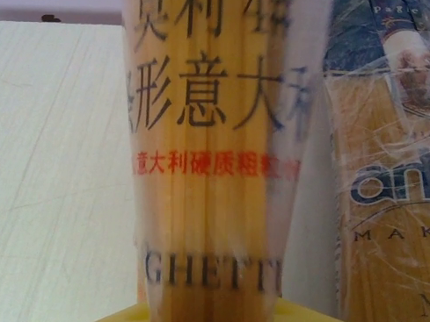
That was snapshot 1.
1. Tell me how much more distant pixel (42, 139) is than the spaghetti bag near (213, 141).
4.7 inches
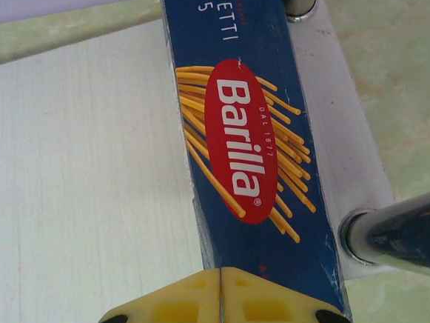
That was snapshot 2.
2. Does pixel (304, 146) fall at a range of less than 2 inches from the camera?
nope
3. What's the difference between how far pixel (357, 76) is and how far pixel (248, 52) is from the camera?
3.7 inches
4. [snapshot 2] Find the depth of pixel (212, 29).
6.4 inches
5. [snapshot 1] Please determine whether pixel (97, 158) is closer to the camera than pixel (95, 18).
yep
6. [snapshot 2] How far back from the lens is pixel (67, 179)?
7.7 inches
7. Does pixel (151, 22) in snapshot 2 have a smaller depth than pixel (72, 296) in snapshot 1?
nope
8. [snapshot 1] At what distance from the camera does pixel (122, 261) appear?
5.6 inches
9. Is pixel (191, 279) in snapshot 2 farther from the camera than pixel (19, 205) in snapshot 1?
nope
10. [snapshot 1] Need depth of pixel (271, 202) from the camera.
2.3 inches
